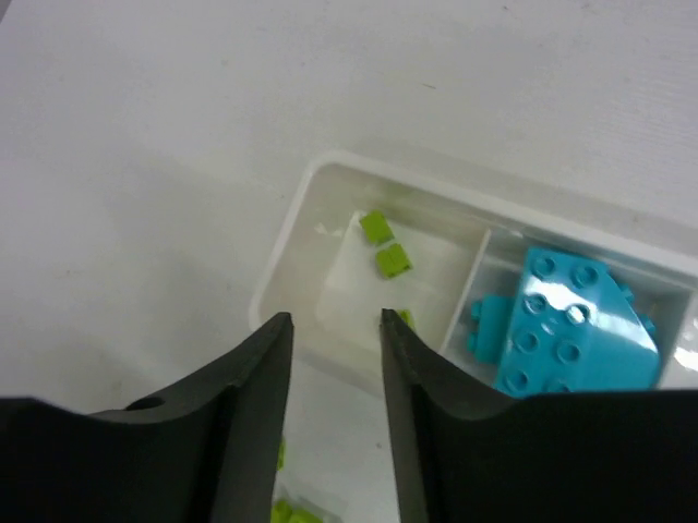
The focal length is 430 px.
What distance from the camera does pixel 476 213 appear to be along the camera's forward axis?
0.19 meters

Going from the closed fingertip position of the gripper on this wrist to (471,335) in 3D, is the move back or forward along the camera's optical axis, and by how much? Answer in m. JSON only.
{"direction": "forward", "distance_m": 0.055}

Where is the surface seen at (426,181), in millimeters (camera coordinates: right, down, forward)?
(34, -37, 193)

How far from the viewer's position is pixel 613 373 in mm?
182

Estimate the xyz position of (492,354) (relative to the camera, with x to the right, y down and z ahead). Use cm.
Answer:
(6.4, 4.1, 19.6)

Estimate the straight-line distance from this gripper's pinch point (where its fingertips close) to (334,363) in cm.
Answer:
11.3

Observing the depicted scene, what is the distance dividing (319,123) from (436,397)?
238mm

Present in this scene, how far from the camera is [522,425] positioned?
1.40 inches

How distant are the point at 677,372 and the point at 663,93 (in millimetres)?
146

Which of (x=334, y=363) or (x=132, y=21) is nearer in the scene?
(x=334, y=363)

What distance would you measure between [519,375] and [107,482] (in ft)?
0.53

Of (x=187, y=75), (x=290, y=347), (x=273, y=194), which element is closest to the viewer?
(x=290, y=347)

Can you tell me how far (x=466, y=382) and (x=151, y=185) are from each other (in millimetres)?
292

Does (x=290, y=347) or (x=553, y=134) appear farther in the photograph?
(x=553, y=134)

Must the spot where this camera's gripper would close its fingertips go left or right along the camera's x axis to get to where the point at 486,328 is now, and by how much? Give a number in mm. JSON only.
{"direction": "right", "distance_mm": 68}

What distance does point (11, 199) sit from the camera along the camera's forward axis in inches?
13.66

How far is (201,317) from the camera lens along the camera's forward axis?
0.28 meters

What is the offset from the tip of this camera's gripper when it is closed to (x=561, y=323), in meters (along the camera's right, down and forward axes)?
(0.090, 0.004, 0.024)

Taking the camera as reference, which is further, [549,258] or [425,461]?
[549,258]

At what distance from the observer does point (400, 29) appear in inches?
10.82

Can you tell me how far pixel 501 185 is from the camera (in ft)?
0.80

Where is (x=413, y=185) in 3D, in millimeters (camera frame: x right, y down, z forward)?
(28, -36, 194)

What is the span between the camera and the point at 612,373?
0.18 meters

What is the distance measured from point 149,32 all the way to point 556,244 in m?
0.34

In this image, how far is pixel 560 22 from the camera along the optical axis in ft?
0.81

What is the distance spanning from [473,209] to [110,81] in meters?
0.31

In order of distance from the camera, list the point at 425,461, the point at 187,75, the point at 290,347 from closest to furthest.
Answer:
the point at 425,461 → the point at 290,347 → the point at 187,75
